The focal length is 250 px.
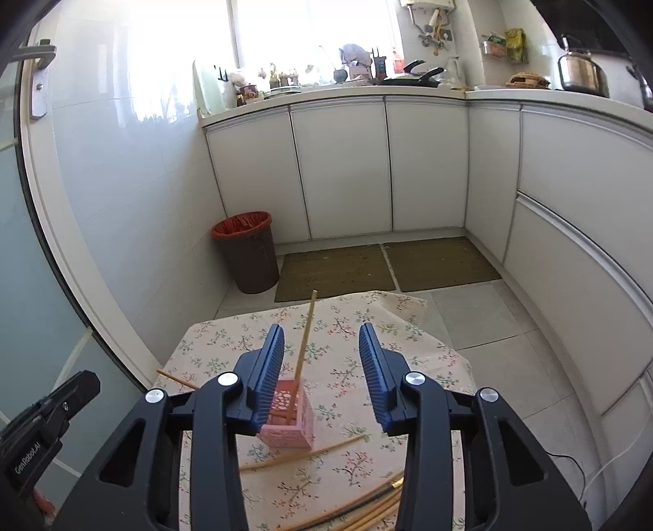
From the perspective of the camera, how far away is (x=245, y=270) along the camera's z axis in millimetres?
1015

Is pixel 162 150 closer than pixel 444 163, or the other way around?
pixel 162 150

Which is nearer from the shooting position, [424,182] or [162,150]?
[162,150]

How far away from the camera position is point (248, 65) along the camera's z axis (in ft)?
3.949

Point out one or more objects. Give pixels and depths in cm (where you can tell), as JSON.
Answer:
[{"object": "pink holder", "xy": [288, 429], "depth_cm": 24.3}, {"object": "chopstick", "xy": [308, 328]}, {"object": "worktop", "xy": [228, 338], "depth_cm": 50.8}]

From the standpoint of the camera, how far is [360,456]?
0.280 meters

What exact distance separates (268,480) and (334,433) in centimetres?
12.6

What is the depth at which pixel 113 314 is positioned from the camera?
1.172ft

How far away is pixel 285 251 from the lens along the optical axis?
1.300m

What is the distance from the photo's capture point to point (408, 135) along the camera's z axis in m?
0.937

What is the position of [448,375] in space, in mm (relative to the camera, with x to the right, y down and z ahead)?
(215, 180, 362)

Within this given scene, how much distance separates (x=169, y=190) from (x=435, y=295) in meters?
1.053

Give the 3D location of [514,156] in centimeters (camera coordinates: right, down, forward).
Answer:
(68.4, -40.3, 63.1)

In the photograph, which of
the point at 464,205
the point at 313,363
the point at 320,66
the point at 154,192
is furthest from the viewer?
the point at 320,66

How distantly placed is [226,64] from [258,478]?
1.812 meters

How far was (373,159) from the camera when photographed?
1.009 m

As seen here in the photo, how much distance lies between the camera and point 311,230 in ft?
3.994

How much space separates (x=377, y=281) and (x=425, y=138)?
677 millimetres
